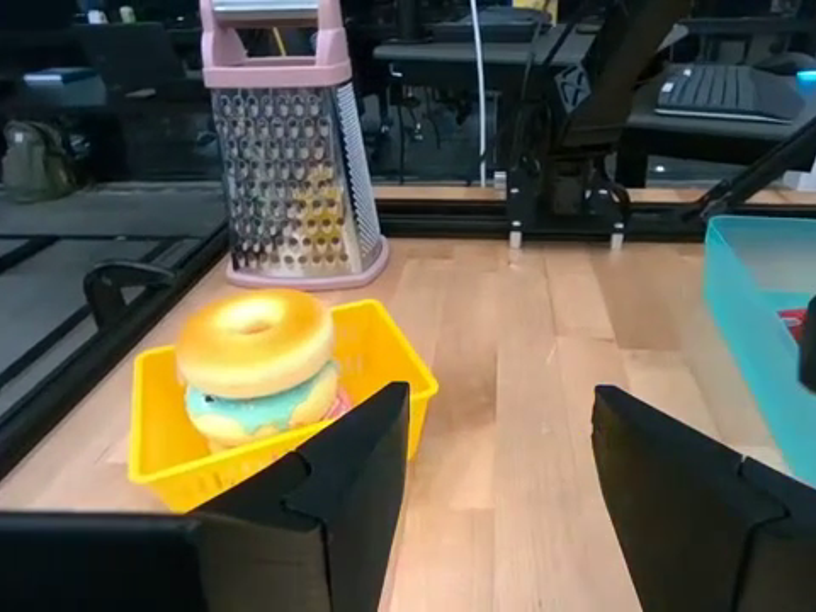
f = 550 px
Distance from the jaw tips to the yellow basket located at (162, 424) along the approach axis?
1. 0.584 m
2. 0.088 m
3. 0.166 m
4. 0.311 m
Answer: 3
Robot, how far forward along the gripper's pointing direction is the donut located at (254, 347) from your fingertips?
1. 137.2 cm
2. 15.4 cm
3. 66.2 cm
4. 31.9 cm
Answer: 2
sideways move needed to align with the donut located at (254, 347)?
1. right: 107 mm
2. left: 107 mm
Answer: 2
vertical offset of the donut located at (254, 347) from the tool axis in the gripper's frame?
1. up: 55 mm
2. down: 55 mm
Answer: 2
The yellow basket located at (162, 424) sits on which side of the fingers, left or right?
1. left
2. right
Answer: 1
